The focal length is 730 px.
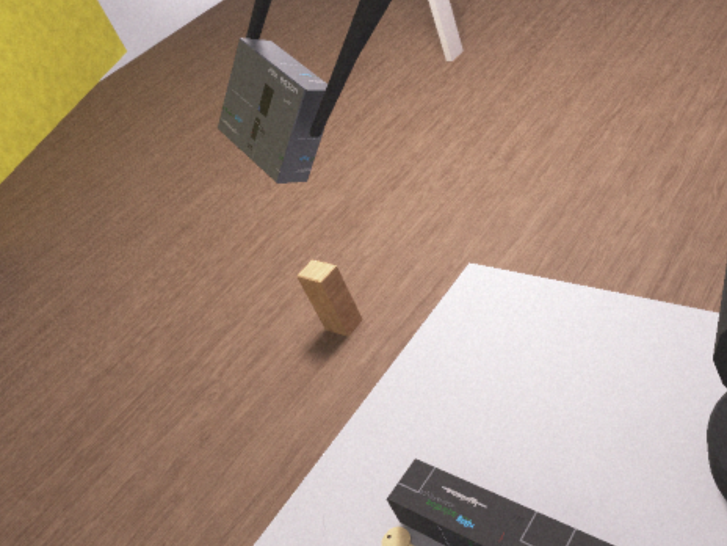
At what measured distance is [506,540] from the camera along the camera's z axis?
0.546 metres

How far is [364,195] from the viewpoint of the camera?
281.7 centimetres

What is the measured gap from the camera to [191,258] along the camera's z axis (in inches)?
114.13

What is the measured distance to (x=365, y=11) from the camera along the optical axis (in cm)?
43.8

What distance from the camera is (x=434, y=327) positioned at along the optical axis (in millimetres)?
804

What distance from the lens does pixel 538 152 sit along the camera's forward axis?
262.7cm

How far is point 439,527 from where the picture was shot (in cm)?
58.0
